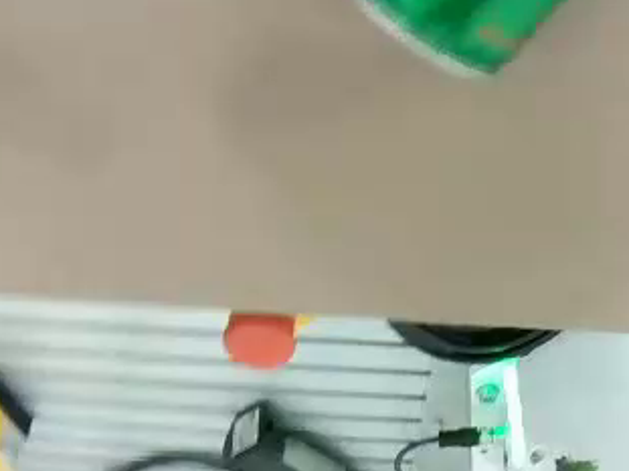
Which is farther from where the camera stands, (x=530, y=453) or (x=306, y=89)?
(x=530, y=453)

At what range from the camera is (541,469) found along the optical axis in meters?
0.422

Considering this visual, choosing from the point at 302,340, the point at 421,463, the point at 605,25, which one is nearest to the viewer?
the point at 605,25

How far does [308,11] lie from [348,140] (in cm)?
4.9

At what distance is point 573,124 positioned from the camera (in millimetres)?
231

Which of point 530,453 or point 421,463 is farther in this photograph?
point 421,463

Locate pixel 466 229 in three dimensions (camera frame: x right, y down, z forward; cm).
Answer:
(5.6, -0.3, 26.3)

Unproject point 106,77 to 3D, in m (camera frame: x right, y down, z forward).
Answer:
(-0.069, -0.052, 0.229)

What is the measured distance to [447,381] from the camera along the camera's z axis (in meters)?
0.518

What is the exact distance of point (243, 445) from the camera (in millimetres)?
541

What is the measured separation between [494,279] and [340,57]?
0.365 ft

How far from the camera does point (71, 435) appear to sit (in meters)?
0.603

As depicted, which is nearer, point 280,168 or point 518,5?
point 518,5

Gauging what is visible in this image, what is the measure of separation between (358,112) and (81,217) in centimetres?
11.4

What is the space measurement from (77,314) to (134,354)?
0.054 metres

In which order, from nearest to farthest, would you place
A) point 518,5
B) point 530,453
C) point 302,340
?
point 518,5, point 530,453, point 302,340

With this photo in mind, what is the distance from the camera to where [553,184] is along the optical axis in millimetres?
248

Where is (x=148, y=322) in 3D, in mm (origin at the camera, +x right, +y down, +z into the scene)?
(-117, 60, 502)

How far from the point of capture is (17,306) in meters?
0.500

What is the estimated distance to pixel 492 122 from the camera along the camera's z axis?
233 millimetres

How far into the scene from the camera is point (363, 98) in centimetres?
23.0

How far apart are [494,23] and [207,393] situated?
44.7 cm
